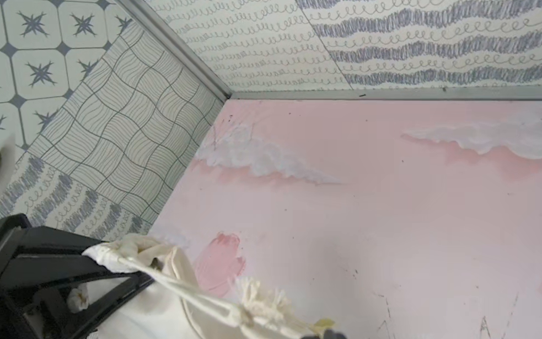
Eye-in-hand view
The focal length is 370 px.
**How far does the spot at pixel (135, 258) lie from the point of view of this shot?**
10.0 inches

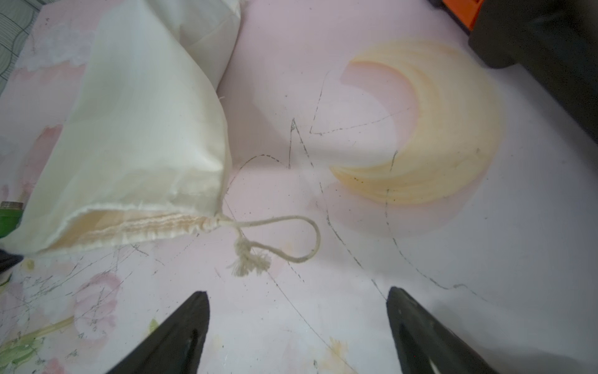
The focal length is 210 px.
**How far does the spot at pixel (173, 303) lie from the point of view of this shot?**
8.3 inches

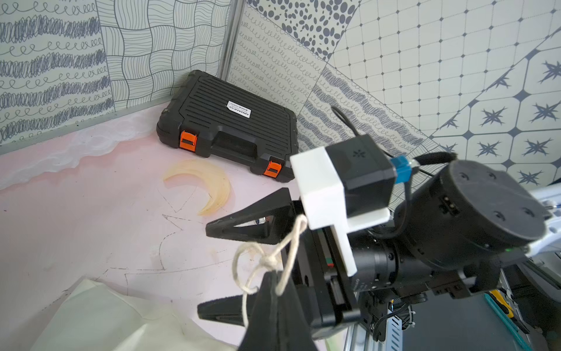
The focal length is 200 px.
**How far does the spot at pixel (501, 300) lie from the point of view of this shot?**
25.1 inches

